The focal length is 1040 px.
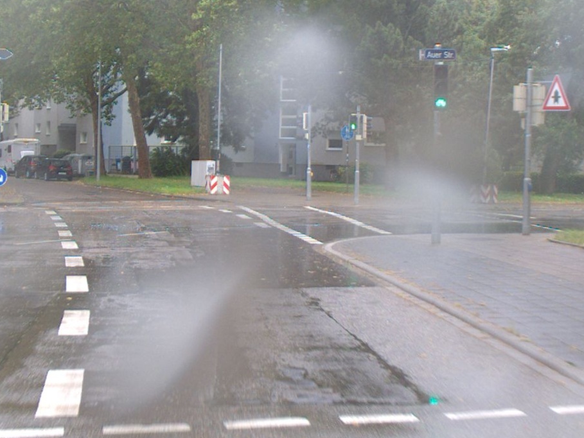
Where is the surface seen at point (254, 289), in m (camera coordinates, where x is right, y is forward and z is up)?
(-0.44, 12.13, -0.78)

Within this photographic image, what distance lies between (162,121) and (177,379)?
2794 inches

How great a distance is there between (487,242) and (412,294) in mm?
7236

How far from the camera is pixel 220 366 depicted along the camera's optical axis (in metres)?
7.78

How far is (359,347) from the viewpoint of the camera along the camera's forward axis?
8.61 m

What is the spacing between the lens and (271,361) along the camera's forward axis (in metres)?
8.13

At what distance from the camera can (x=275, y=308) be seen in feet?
35.4

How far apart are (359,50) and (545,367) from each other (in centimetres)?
3544

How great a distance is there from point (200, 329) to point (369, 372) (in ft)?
7.65

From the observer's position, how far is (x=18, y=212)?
3532cm

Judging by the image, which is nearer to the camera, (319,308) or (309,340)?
(309,340)

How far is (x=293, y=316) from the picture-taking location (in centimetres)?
1030

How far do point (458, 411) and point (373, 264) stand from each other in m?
8.39

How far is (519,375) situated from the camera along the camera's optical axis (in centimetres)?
769

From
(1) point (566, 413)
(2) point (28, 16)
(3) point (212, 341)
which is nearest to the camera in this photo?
(1) point (566, 413)

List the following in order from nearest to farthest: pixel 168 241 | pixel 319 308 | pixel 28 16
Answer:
pixel 319 308
pixel 168 241
pixel 28 16

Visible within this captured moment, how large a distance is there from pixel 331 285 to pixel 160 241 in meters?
7.17

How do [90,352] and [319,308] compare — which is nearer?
[90,352]

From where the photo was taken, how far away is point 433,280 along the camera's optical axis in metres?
13.2

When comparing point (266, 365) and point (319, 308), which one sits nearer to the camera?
point (266, 365)

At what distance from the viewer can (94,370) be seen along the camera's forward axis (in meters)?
7.59

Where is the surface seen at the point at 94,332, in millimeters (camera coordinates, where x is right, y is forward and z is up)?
(-1732, 9120, -945)

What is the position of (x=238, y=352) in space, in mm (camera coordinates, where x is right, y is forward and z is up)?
(-425, 8303, -1012)
